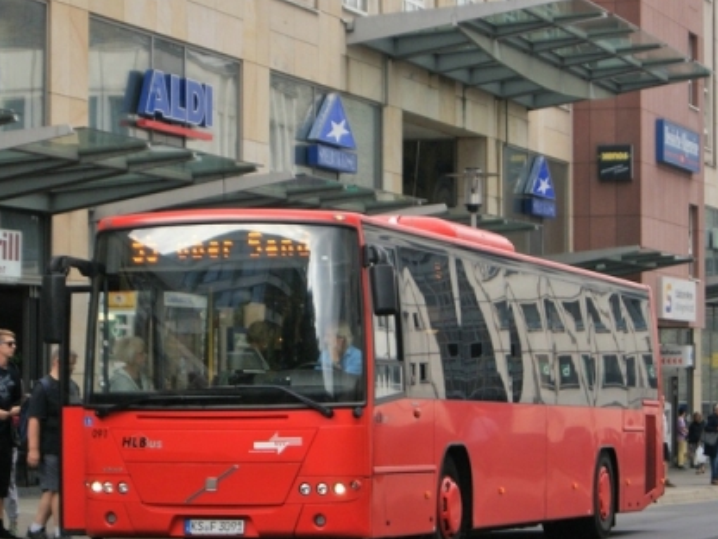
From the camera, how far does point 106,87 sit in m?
29.2

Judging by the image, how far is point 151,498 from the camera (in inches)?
624

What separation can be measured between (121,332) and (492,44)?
2284 cm

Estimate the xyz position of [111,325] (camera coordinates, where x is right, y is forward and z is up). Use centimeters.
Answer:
(-201, 1611, -45)

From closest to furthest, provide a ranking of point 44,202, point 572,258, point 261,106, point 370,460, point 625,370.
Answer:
point 370,460 → point 625,370 → point 44,202 → point 261,106 → point 572,258

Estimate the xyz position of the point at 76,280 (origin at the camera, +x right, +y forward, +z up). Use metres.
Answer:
(-4.14, 29.16, -0.16)

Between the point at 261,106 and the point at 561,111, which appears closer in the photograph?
the point at 261,106

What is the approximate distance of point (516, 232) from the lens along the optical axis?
43.4m

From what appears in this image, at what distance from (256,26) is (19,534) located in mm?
15747

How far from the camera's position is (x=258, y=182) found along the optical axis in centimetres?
2746

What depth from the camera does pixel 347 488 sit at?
15478 millimetres

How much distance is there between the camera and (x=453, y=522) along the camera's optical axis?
17424 mm

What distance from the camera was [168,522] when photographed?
51.7 ft

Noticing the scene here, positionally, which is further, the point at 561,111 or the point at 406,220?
the point at 561,111

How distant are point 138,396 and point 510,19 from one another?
72.6 ft

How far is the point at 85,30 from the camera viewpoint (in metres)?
28.5

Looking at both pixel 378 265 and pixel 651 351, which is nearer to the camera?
pixel 378 265

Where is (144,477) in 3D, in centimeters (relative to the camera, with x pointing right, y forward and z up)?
(-172, 1587, -166)

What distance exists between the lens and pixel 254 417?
15502 millimetres

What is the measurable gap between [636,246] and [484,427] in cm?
2846

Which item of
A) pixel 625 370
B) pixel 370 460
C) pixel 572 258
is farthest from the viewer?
pixel 572 258

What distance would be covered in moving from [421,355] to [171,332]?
230 centimetres

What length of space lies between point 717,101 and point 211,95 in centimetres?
3236
